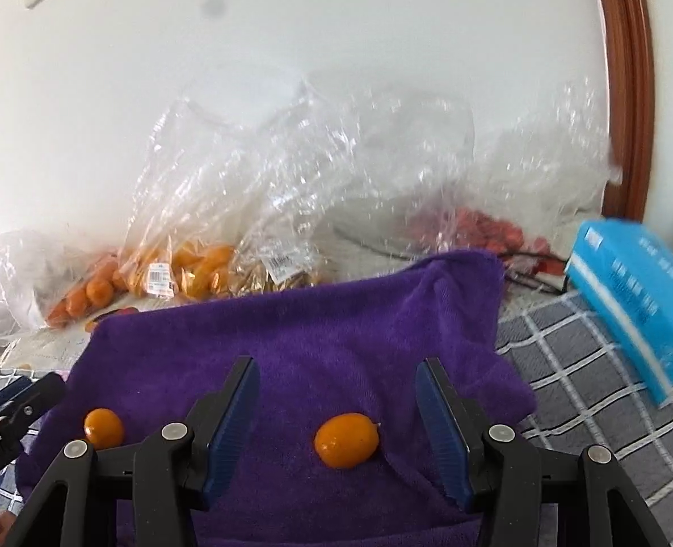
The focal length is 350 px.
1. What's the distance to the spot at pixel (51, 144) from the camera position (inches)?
Roughly 14.6 inches
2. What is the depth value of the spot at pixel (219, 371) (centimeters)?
Roughly 26.8 centimeters
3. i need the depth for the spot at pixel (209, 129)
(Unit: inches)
Roughly 12.4 inches
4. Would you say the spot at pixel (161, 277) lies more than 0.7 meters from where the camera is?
No
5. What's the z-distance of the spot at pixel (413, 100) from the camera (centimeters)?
Roughly 20.6 centimeters
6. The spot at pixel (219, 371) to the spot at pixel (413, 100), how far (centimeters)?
Roughly 25.1 centimeters
